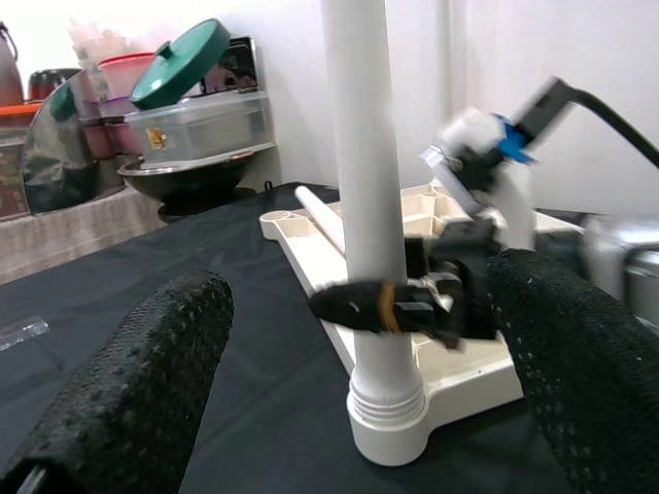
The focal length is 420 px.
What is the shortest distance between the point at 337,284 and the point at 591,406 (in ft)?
0.579

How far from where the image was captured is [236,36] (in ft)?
3.302

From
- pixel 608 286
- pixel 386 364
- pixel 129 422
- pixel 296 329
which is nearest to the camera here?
pixel 129 422

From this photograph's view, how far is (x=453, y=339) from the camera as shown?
224mm

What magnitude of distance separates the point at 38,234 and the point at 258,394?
955 mm

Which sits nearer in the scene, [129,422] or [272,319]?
[129,422]

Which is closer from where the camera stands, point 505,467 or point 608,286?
point 608,286

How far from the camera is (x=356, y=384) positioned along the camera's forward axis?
0.881 ft

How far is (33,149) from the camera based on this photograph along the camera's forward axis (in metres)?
0.992

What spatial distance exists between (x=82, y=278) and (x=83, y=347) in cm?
21.0

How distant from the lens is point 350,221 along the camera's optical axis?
224 mm

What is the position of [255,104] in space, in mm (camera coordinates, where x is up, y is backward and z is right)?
(340, -1029, -201)

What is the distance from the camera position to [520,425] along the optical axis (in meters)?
0.286

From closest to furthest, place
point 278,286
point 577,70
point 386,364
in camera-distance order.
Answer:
point 386,364 < point 278,286 < point 577,70

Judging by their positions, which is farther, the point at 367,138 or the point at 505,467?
the point at 505,467

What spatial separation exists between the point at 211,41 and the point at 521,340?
989mm

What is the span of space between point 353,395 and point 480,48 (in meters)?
0.627

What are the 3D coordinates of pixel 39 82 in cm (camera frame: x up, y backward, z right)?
(40.3, -105.1, -76.0)

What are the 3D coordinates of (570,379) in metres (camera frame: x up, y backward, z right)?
(-0.024, -0.071, 0.040)

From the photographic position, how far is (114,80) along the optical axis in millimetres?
1094

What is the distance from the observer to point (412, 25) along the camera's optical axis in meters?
0.746

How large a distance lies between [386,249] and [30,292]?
56.9cm

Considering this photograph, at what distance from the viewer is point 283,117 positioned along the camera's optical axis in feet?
3.359
